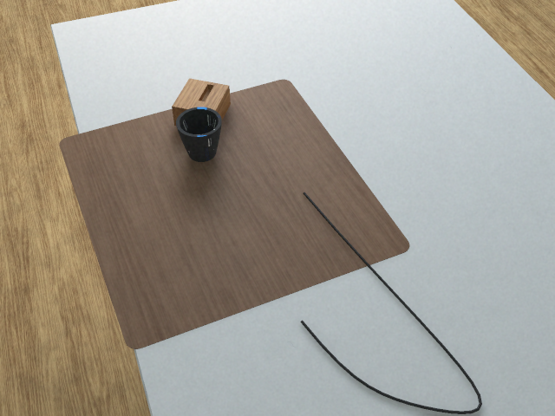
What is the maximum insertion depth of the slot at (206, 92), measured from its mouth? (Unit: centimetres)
1.0 cm
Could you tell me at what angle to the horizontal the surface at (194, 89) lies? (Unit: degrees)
0°
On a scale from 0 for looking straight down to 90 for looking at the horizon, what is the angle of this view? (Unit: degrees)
42°
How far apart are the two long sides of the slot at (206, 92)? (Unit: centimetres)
1.1 cm
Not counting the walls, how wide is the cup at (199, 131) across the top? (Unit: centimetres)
5.6 cm
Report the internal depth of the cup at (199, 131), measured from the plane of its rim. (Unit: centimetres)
5.7 cm
